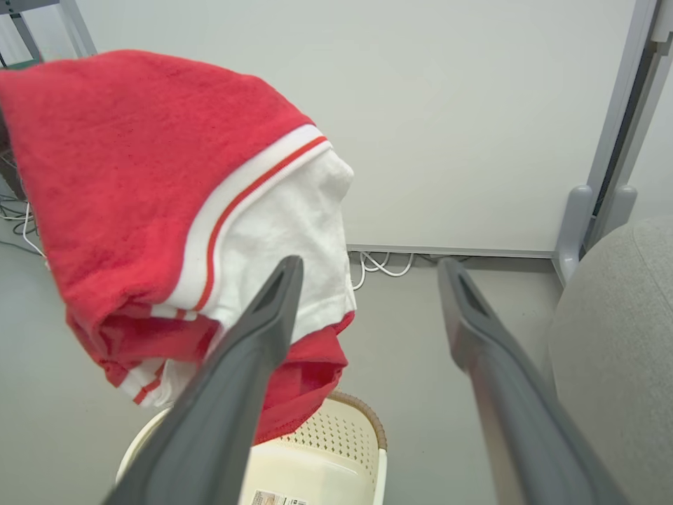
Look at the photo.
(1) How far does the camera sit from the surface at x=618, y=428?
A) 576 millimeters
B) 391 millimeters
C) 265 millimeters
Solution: C
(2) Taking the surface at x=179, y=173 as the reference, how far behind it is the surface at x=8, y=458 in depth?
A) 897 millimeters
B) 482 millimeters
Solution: B
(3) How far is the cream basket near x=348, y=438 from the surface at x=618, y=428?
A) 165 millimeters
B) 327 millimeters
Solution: B
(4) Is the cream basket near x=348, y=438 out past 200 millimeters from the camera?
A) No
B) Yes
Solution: B
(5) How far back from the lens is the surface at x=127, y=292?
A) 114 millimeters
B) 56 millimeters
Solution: A
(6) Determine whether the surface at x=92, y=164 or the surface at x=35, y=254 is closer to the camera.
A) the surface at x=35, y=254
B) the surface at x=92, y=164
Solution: B
